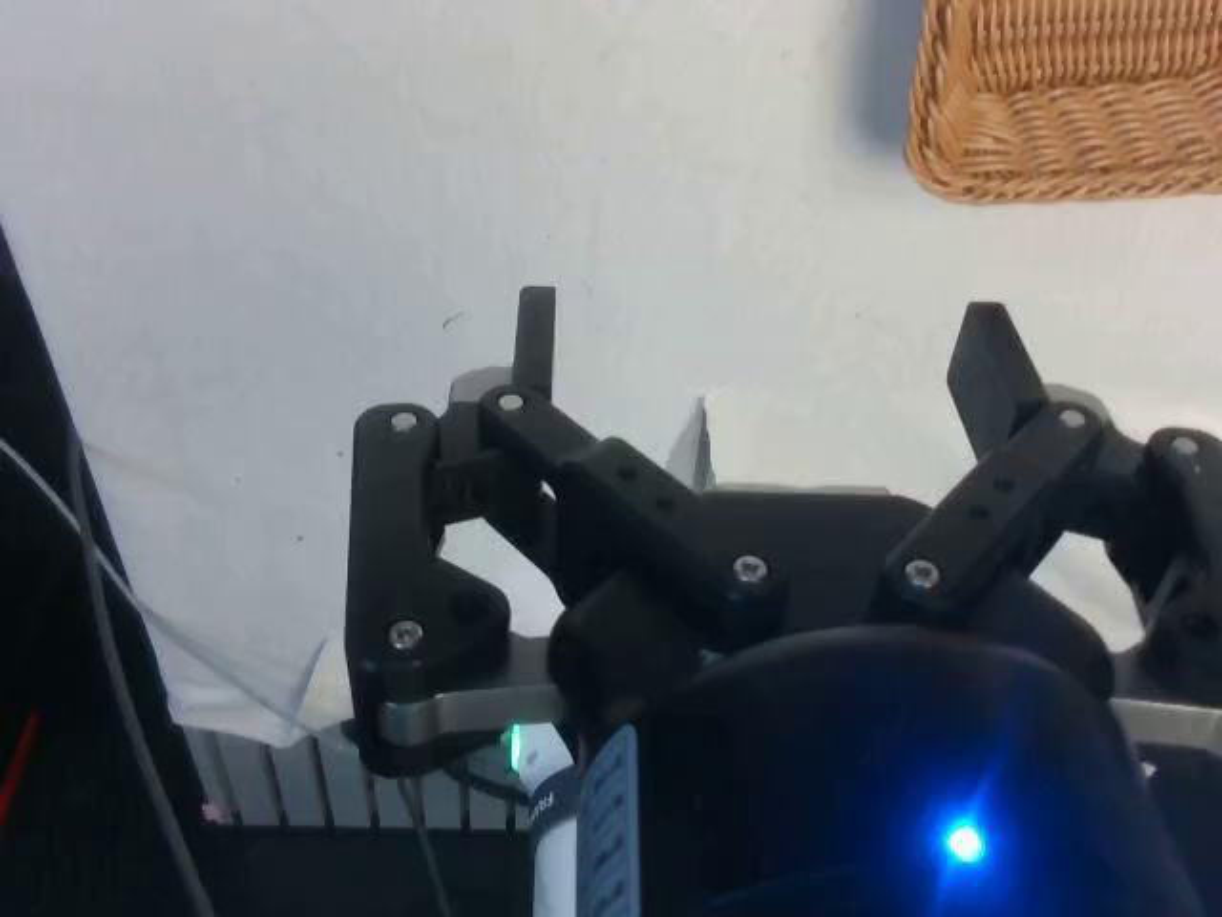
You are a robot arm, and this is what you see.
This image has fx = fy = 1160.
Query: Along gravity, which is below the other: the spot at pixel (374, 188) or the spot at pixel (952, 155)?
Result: the spot at pixel (374, 188)
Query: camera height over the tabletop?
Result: 518 mm
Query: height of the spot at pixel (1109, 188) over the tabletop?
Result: 64 mm
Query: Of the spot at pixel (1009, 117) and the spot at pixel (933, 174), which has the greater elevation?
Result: the spot at pixel (933, 174)
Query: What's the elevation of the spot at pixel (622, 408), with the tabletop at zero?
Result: 0 mm
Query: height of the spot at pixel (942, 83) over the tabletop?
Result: 58 mm
